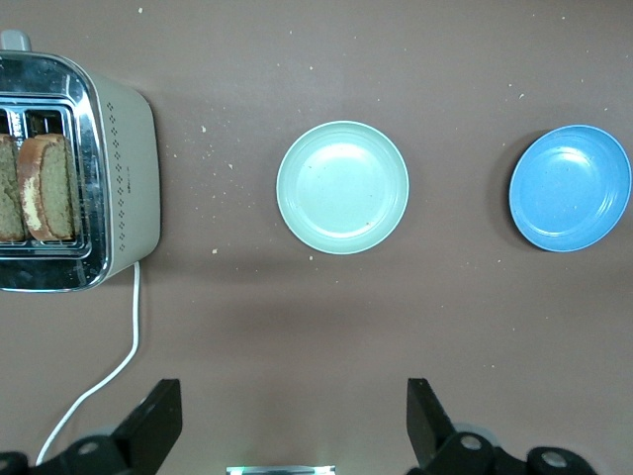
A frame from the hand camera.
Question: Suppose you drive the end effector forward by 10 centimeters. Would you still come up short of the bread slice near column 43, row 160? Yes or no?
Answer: yes

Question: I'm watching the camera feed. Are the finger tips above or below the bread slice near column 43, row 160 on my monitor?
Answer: The finger tips appear below the bread slice near column 43, row 160 in the picture.

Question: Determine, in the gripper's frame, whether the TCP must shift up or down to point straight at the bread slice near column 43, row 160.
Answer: Move up.

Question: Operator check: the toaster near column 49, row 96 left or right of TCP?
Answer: Pretty sure it's left.

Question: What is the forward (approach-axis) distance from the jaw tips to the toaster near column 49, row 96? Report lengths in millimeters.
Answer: Around 231 millimeters to go.

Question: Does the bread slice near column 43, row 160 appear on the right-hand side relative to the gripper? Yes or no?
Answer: no

